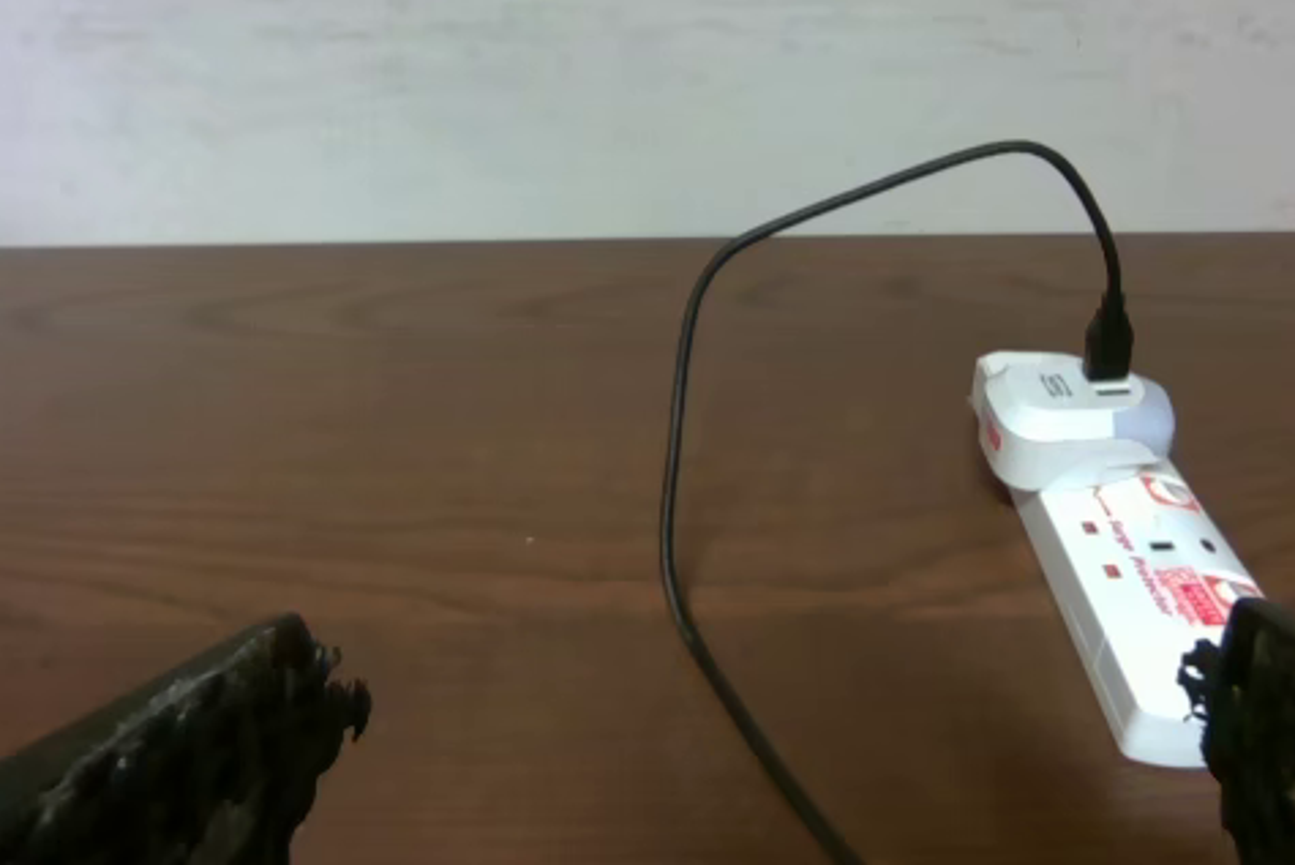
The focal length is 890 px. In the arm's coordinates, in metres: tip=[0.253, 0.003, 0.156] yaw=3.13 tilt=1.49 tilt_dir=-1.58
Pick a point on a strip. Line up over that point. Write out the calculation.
Strip: at (1127, 552)
Going straight down, the gripper lands: below the picture
Error right in the picture ≈ 0.126 m
Error up in the picture ≈ 0.174 m
Picture right, in the arm's axes = (cos(yaw), sin(yaw)) = (cos(3.13), sin(3.13)) = (-1.000, 0.012)
Picture up, in the arm's axes = (-sin(yaw), cos(yaw)) = (-0.012, -1.000)
Move = error right × picture right + error up × picture up = 0.126 × (-1.000, 0.012) + 0.174 × (-0.012, -1.000) = (-0.128, -0.172) m
Target = tip + move = (0.253, 0.003) + (-0.128, -0.172) = (0.125, -0.169) m
Length of the move = √((-0.128)² + (-0.172)²) = 0.214 m
Lined up before moving (within 0.02 m)? 0.214 ≥ 0.02, so no
